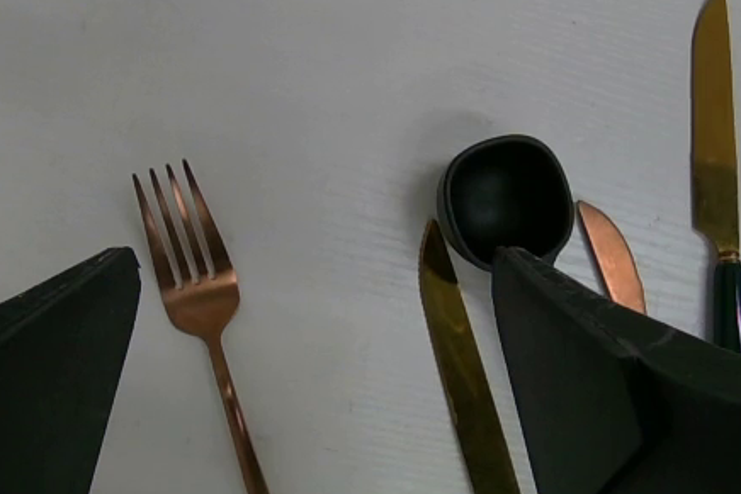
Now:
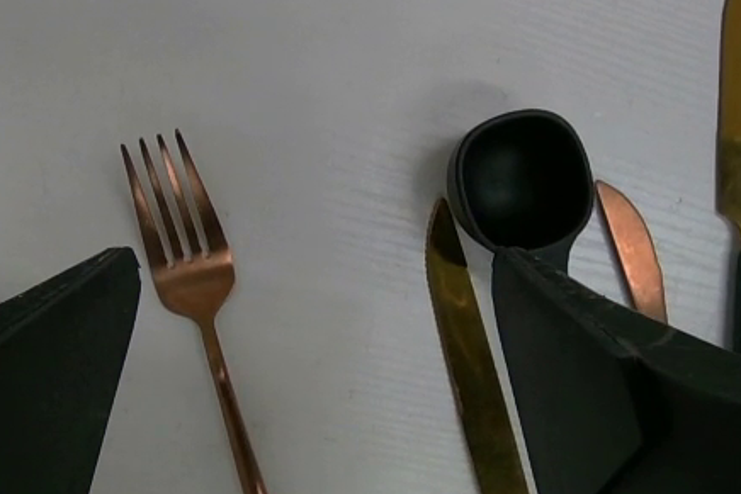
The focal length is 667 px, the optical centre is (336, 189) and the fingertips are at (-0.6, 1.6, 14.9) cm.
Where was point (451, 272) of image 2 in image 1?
[443, 289]
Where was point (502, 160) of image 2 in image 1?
[488, 183]
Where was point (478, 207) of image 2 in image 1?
[466, 228]
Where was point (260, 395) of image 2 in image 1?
[265, 410]
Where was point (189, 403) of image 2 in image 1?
[197, 418]
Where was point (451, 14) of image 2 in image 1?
[437, 47]
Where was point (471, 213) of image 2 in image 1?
[460, 233]
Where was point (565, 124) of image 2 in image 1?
[545, 149]
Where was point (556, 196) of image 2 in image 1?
[539, 216]
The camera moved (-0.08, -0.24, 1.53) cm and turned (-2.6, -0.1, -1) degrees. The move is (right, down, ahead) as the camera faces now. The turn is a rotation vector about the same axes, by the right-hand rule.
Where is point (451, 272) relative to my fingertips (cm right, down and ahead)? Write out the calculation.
Same point in image 1: (443, 289)
Lens distortion: small
With the camera's turn undone = (443, 289) rotated by (2.6, 0.1, 1) degrees = (442, 260)
Disparity in y = 260 - 272 = -12 px
Pixels from centre = 260 - 189 = 71 px
Depth = (focal length * move down - pixels from centre * move ahead) / disparity = (667 * (-0.24) - 71 * 1.53) / (-12) = (-160.08 - 108.63) / (-12) = -268.71 / (-12) = 22.4 cm
Right of the camera = (x - centre x) * depth / focal length = (451 - 336) * 22.4 / 667 = 3.9 cm
Down from the camera = (y - centre y) * depth / focal length = (272 - 189) * 22.4 / 667 = 2.8 cm
From the fingertips = (right, down, depth) - fingertips = (3.9, 2.8, 22.4) - (-0.6, 1.6, 14.9) = (4.5, 1.2, 7.5) cm
Between the fingers? no
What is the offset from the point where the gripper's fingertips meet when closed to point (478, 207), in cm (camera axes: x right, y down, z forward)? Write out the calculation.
Same point in image 1: (466, 228)
Lens distortion: small
With the camera's turn undone = (466, 228) rotated by (2.6, 0.1, 1) degrees = (467, 200)
Disparity in x = 467 - 478 = -11 px
Pixels from centre = 467 - 336 = 131 px
Depth = (focal length * move right - pixels from centre * move ahead) / disparity = (667 * (-0.08) - 131 * 1.53) / (-11) = (-53.36 - 200.43) / (-11) = -253.79 / (-11) = 23.1 cm
Right of the camera = (x - centre x) * depth / focal length = (478 - 336) * 23.1 / 667 = 4.9 cm
Down from the camera = (y - centre y) * depth / focal length = (207 - 189) * 23.1 / 667 = 0.6 cm
From the fingertips = (right, down, depth) - fingertips = (4.9, 0.6, 23.1) - (-0.6, 1.6, 14.9) = (5.5, -1.0, 8.2) cm
Between the fingers? no
